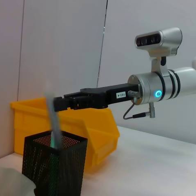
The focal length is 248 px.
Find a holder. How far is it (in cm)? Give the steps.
Position in the image: (55, 168)
Edges: (22, 161), (84, 166)
Size in the image = sqrt((84 - 22)**2 + (166 - 161)**2) = 62 px
True size ~ 9.7 cm
Depth = focal length * true size / size in the image = 248 * 9.7 / 62 = 38.8 cm
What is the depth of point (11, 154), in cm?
57.1
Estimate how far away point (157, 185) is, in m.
0.52
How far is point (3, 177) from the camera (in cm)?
38.4
